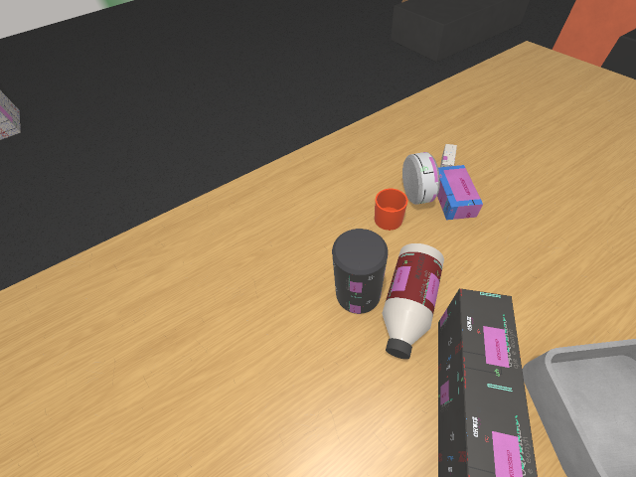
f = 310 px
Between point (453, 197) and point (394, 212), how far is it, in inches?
4 inches
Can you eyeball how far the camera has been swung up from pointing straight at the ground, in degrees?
36°
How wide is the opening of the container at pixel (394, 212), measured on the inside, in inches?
2 inches
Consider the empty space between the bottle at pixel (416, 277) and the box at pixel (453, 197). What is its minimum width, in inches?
4 inches
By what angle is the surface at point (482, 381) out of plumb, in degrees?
90°
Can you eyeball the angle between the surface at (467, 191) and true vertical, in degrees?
90°
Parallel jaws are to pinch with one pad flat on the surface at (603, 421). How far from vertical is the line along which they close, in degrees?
0°
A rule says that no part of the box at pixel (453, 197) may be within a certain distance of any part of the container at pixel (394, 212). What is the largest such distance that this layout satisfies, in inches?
3 inches
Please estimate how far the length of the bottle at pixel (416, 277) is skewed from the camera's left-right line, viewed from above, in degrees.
68°
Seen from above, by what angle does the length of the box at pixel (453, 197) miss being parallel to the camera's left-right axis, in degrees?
87°
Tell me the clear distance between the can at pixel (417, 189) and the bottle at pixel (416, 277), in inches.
4 inches
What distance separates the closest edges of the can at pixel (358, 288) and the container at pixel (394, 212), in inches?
4 inches
